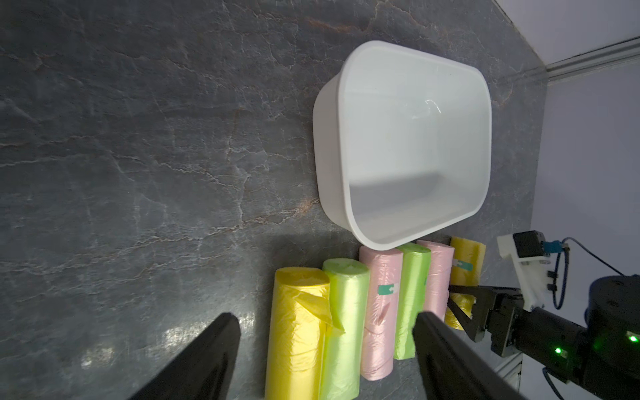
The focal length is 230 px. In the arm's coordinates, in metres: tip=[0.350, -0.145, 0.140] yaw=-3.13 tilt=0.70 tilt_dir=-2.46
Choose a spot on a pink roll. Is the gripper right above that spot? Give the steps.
Pink roll: at (383, 263)
Spot straight below the gripper: (244, 251)
Gap right in the image: about 0.134 m
Gap up in the image: about -0.023 m
Image right, in the arm's axes = (cos(yaw), sin(yaw)) = (cos(-3.13), sin(-3.13)) = (-1.000, -0.012)
Image up, in the arm's axes = (-sin(yaw), cos(yaw)) = (0.012, -1.000)
Move = gap right * image right + gap up * image up = 0.134 * (-1.000, -0.012) + (-0.023) * (0.012, -1.000) = (-0.134, 0.021) m
New position = tip + move = (0.350, -0.145) + (-0.134, 0.021) = (0.216, -0.124) m
Length of the move = sqrt((-0.134)^2 + 0.021^2) = 0.136 m
Lined up (within 0.02 m)? 0.136 >= 0.02, so no
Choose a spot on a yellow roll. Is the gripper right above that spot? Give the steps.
Yellow roll: at (301, 313)
Spot straight below the gripper: (244, 251)
Gap right in the image: about 0.033 m
Gap up in the image: about -0.043 m
Image right, in the arm's axes = (cos(yaw), sin(yaw)) = (cos(-3.13), sin(-3.13)) = (-1.000, -0.012)
Image up, in the arm's axes = (-sin(yaw), cos(yaw)) = (0.012, -1.000)
Move = gap right * image right + gap up * image up = 0.033 * (-1.000, -0.012) + (-0.043) * (0.012, -1.000) = (-0.034, 0.043) m
New position = tip + move = (0.350, -0.145) + (-0.034, 0.043) = (0.316, -0.102) m
Length of the move = sqrt((-0.034)^2 + 0.043^2) = 0.055 m
Lined up (within 0.02 m)? 0.055 >= 0.02, so no
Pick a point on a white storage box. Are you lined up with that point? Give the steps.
White storage box: at (403, 109)
Spot straight below the gripper: (244, 251)
Gap right in the image: about 0.202 m
Gap up in the image: about 0.148 m
Image right, in the arm's axes = (cos(yaw), sin(yaw)) = (cos(-3.13), sin(-3.13)) = (-1.000, -0.012)
Image up, in the arm's axes = (-sin(yaw), cos(yaw)) = (0.012, -1.000)
Move = gap right * image right + gap up * image up = 0.202 * (-1.000, -0.012) + 0.148 * (0.012, -1.000) = (-0.200, -0.150) m
New position = tip + move = (0.350, -0.145) + (-0.200, -0.150) = (0.150, -0.295) m
Length of the move = sqrt((-0.200)^2 + (-0.150)^2) = 0.250 m
Lined up (within 0.02 m)? 0.250 >= 0.02, so no
